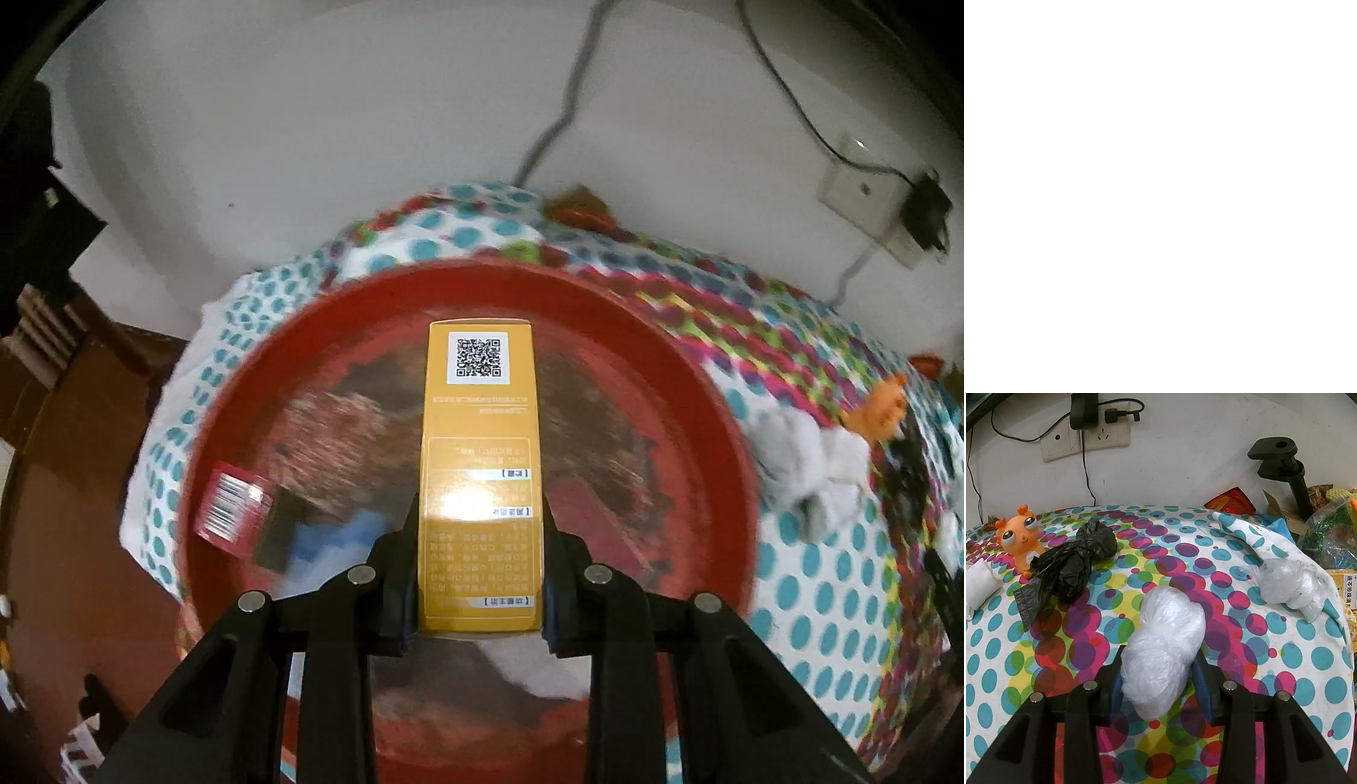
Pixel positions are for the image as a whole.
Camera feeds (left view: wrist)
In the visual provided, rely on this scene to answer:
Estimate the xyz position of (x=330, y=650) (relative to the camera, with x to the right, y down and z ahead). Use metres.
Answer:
(-0.027, 0.043, 0.053)

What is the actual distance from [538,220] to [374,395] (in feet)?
0.68

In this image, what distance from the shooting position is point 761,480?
7.38 inches

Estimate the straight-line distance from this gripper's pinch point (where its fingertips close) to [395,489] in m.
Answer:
0.09

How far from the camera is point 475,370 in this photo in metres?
0.10

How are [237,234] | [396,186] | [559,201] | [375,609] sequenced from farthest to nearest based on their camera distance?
[237,234]
[396,186]
[559,201]
[375,609]

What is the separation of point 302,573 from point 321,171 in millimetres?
428

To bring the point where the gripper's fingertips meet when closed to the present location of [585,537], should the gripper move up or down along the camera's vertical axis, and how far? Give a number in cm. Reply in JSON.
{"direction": "down", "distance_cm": 2.4}

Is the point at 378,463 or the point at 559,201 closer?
the point at 378,463

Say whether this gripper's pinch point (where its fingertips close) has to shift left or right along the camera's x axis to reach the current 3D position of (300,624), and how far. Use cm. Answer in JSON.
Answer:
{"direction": "left", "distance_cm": 3.9}

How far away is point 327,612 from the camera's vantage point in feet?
0.20

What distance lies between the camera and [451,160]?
31.4cm

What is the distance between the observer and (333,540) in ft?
0.54

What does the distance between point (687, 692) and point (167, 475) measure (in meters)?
0.48

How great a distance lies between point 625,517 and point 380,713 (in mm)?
173

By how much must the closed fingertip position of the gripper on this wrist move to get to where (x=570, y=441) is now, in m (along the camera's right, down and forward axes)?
(0.053, -0.016, 0.085)

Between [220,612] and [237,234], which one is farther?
[237,234]

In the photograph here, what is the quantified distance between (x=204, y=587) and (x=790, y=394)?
1.415 ft

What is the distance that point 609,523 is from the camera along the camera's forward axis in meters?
0.16

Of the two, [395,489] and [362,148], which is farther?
[362,148]

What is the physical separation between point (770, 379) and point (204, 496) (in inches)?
16.23

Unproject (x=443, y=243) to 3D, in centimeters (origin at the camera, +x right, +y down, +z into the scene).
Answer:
(-2.9, -13.1, 27.4)

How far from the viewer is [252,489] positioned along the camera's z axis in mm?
157

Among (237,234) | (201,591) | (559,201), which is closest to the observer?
(201,591)

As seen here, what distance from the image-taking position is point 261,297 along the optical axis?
46.8 centimetres

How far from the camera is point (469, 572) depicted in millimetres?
83

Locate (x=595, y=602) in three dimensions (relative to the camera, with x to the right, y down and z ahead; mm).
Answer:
(25, 42, 71)
